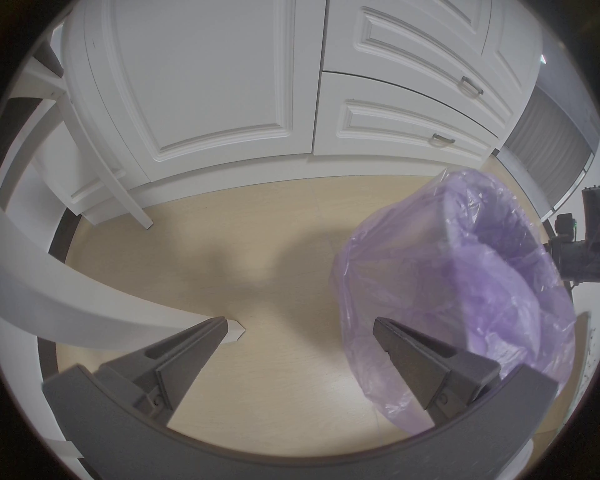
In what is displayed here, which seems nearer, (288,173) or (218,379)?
(218,379)

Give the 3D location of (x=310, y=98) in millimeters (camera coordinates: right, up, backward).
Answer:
(20, 261, -237)

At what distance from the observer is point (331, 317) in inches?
10.38

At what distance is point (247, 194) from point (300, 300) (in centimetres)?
28.7

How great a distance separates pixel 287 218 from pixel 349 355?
0.983 ft

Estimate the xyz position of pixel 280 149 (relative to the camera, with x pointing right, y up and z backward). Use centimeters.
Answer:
(-4.2, 20.1, -32.6)

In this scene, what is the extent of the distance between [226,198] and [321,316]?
34.9 centimetres

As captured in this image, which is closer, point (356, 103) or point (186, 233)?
point (356, 103)

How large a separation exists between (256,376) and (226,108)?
1.513ft

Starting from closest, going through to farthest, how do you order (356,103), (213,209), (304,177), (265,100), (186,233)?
(265,100)
(356,103)
(186,233)
(213,209)
(304,177)

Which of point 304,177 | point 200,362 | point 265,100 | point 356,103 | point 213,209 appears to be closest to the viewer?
point 200,362

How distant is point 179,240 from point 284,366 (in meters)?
0.34

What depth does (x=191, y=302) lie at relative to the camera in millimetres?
262

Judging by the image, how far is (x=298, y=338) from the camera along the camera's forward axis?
0.25 m

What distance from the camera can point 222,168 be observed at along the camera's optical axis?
0.34 m

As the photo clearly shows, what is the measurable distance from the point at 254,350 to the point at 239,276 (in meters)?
0.14

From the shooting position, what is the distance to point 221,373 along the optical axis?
20.6 cm

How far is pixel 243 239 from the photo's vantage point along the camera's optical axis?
1.090 ft

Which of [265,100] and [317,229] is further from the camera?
[317,229]

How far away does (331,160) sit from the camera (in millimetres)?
382

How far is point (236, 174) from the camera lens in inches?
14.36

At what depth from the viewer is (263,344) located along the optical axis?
0.24 m

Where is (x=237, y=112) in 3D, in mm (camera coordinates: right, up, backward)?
(-114, 234, -235)
